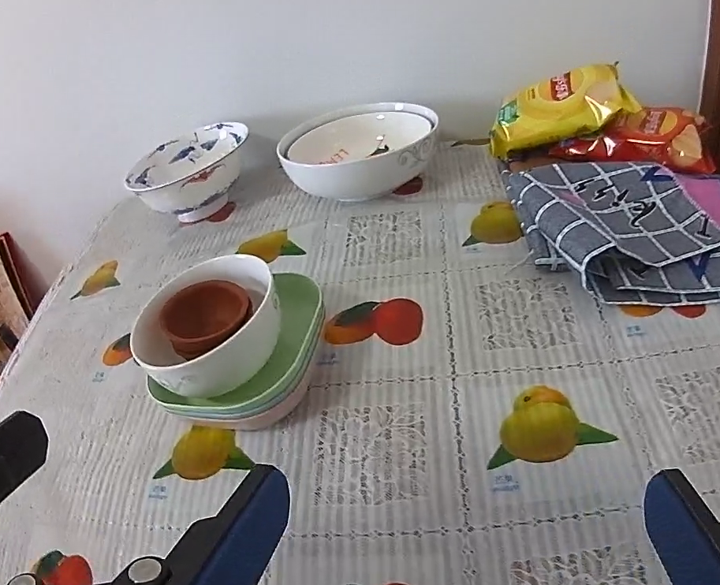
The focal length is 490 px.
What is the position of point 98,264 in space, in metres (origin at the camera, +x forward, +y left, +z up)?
(0.599, 0.363, 0.046)

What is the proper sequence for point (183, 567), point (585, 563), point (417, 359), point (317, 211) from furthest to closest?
point (317, 211), point (417, 359), point (585, 563), point (183, 567)

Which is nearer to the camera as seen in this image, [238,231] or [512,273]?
[512,273]

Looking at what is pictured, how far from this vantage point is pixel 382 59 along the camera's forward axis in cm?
61.5

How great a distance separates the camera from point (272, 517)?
0.103 m

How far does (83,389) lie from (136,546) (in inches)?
7.63

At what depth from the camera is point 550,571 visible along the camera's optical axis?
0.727 ft

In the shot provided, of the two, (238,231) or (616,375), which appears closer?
(616,375)

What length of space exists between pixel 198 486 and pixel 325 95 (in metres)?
0.533

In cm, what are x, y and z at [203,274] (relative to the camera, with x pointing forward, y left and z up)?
(39.1, 13.1, 1.6)

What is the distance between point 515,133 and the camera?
52.9 cm

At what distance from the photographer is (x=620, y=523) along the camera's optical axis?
0.229 m

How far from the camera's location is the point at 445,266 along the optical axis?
440 mm

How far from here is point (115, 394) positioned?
16.04 inches

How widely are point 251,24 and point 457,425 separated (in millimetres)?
583

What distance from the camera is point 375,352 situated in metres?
0.378

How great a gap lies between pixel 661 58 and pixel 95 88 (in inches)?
33.71

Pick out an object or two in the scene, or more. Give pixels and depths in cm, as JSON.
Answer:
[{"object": "fruit-printed tablecloth", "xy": [538, 354], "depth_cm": 34.2}, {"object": "checked cloth", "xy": [664, 244], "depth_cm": 36.7}]
